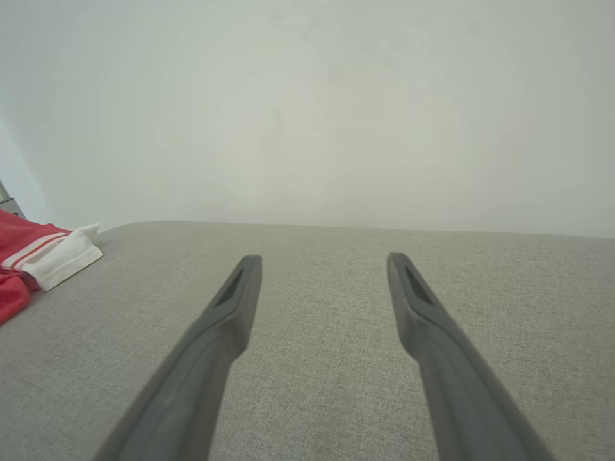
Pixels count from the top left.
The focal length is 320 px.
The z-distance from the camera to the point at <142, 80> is 674 mm.
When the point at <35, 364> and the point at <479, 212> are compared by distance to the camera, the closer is the point at <35, 364>.
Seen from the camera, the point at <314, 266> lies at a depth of 325 mm.
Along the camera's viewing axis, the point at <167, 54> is 623 mm out.
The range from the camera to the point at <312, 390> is 190 mm.
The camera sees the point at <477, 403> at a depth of 56 mm.
